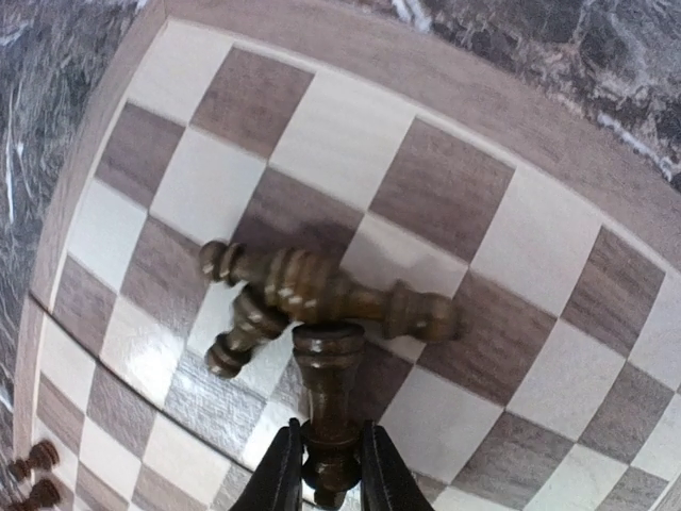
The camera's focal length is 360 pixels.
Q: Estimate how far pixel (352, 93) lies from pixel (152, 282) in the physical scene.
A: 8.3 cm
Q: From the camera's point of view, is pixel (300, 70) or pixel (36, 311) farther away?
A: pixel (36, 311)
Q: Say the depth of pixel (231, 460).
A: 10.4 cm
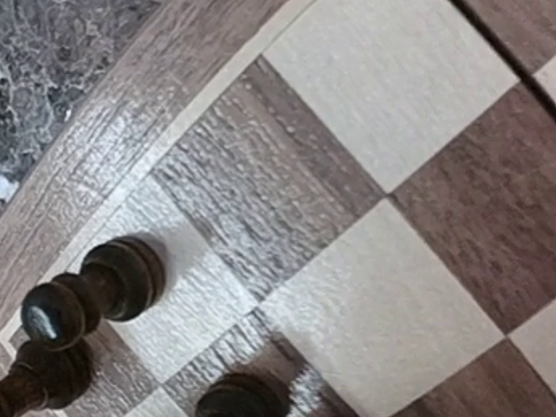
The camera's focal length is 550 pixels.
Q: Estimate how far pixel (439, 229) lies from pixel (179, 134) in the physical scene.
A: 4.7 cm
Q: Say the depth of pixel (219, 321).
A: 9.9 cm
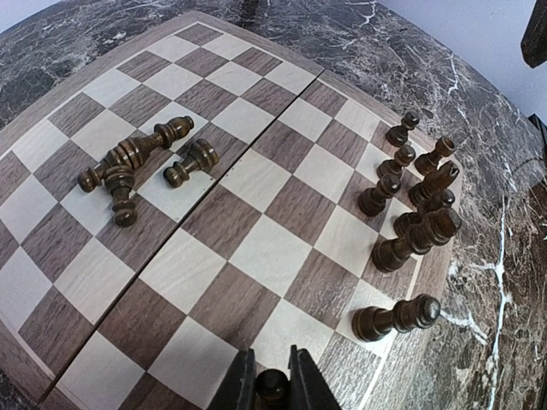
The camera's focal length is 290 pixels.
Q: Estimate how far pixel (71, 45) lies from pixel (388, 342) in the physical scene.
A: 35.3 cm
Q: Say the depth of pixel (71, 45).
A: 21.6 cm
